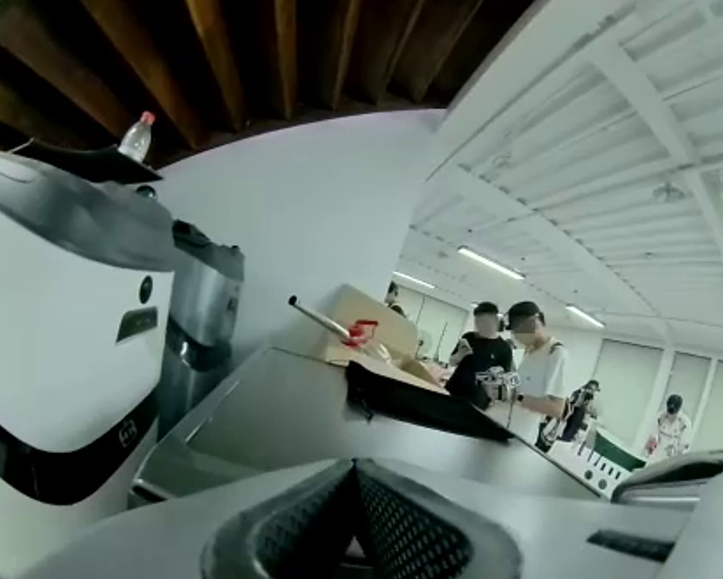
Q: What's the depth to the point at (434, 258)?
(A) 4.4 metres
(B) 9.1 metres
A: A
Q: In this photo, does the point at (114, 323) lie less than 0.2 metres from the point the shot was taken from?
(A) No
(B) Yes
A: A
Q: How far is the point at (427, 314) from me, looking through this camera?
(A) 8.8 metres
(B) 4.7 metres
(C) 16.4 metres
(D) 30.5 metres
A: B
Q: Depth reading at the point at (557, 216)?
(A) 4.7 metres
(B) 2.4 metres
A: B
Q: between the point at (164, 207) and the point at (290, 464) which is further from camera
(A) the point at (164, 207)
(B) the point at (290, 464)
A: A
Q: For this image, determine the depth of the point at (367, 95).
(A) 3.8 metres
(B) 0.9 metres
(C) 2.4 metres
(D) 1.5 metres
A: D
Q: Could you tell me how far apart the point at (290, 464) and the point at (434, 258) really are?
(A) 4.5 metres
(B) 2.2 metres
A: A
